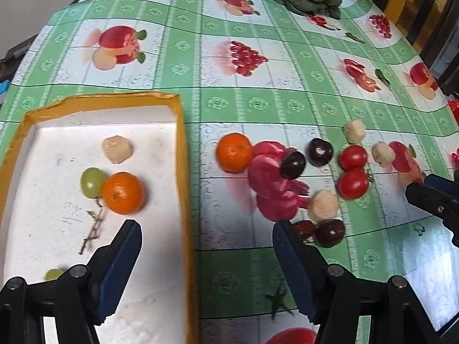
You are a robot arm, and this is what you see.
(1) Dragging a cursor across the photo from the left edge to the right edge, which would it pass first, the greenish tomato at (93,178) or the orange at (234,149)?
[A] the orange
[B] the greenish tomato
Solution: [B]
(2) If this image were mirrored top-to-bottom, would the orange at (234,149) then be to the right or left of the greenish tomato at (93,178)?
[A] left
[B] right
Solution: [B]
